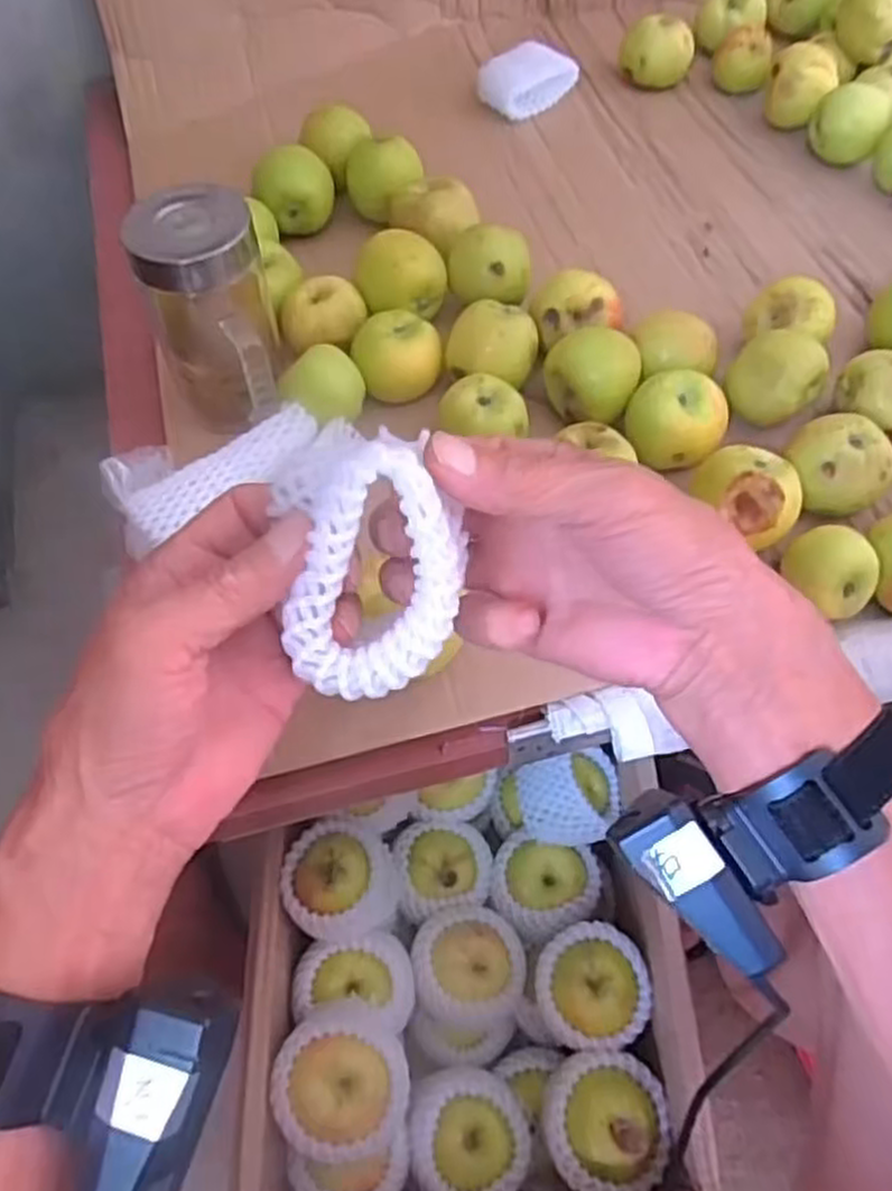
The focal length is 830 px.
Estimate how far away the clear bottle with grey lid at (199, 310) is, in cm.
51.9
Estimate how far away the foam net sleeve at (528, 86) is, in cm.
75.5
